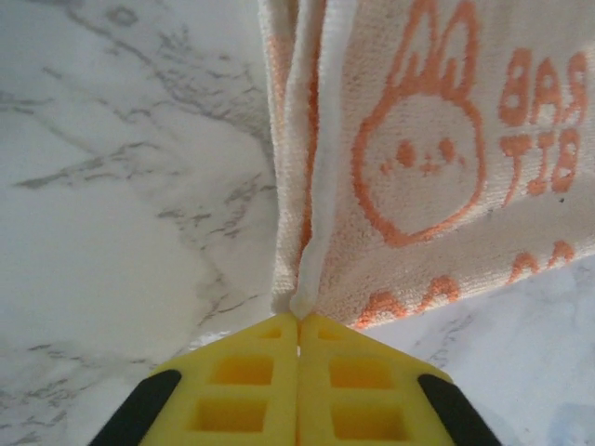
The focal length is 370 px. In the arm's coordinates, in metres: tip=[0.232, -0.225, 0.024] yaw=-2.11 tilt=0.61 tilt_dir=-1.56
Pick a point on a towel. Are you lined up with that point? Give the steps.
Towel: pixel (419, 167)
Where the gripper would land if it went straight down: (278, 315)
Gap right in the picture ≈ 0.049 m
Gap up in the picture ≈ 0.041 m
Picture right, in the arm's axes = (cos(yaw), sin(yaw)) = (cos(-2.11), sin(-2.11)) = (-0.513, -0.858)
Picture up, in the arm's axes = (-sin(yaw), cos(yaw)) = (0.858, -0.513)
Move = gap right · picture right + gap up · picture up = 0.049 · (-0.513, -0.858) + 0.041 · (0.858, -0.513) = (0.010, -0.063) m
New position = tip + move = (0.232, -0.225) + (0.010, -0.063) = (0.242, -0.288) m
Length of the move = √(0.010² + (-0.063)²) = 0.064 m
Lined up (within 0.02 m)? 0.064 ≥ 0.02, so no
